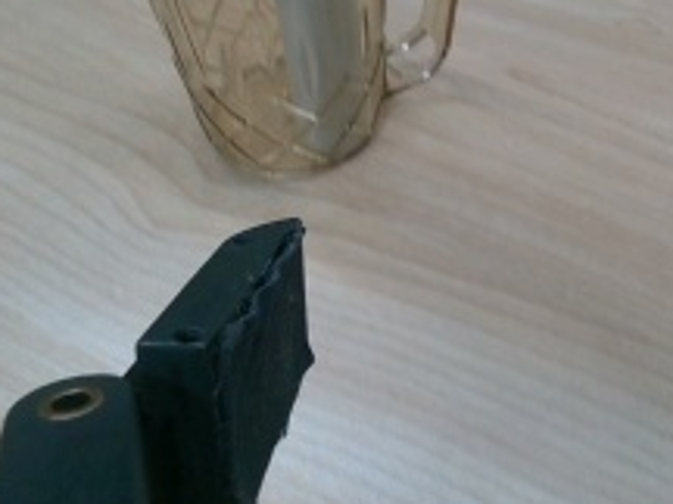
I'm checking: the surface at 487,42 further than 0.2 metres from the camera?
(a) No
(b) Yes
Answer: (b) Yes
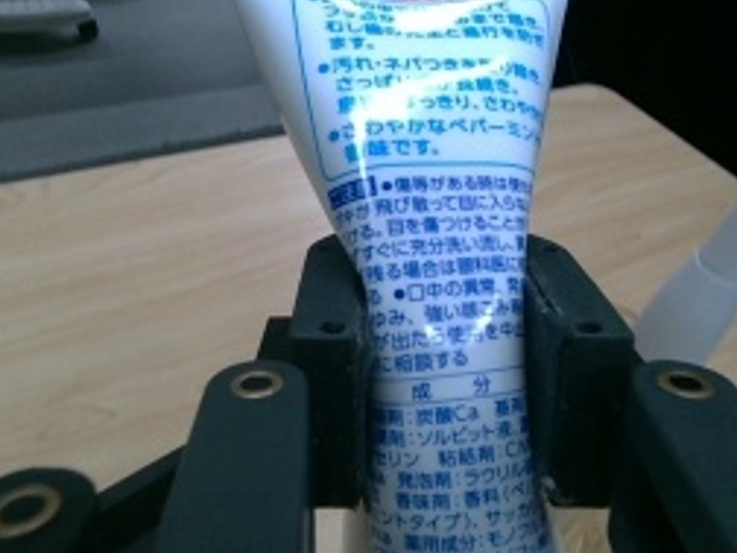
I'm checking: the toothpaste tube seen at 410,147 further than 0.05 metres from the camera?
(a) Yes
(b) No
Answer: (a) Yes
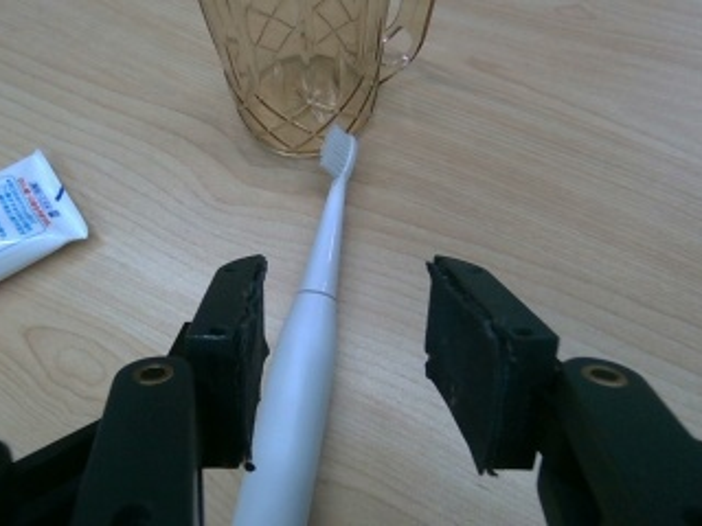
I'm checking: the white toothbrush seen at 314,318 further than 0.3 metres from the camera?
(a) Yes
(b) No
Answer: (b) No
